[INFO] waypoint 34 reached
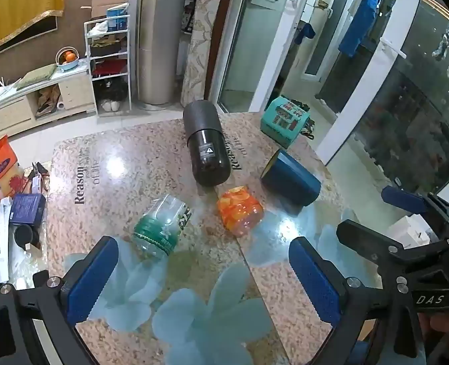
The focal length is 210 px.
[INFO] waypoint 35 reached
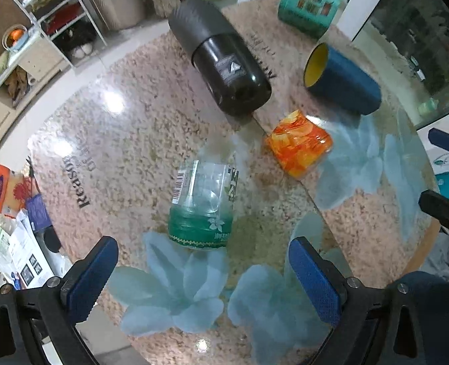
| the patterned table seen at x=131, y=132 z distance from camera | 242 mm |
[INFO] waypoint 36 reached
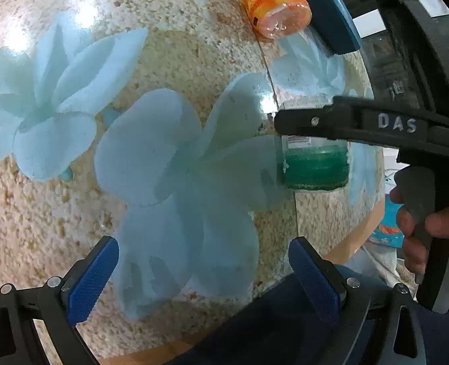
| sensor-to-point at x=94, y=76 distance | 113 mm |
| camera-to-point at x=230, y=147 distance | 169 mm |
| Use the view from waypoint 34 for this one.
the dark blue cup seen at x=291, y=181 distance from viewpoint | 369 mm |
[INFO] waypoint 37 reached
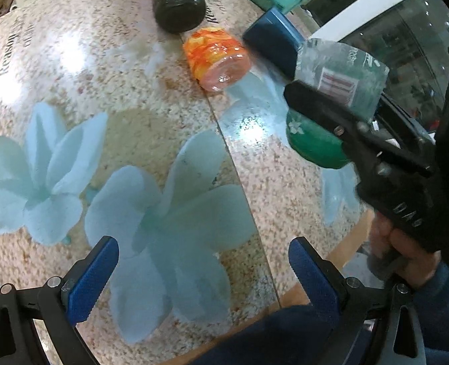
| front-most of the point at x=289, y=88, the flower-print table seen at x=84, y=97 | the point at x=289, y=88 |
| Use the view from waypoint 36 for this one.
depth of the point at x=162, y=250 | 148 mm |
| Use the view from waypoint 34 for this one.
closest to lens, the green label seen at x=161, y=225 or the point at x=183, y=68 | the green label seen at x=161, y=225 |
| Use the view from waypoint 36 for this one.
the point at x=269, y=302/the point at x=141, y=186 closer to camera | the point at x=141, y=186 |
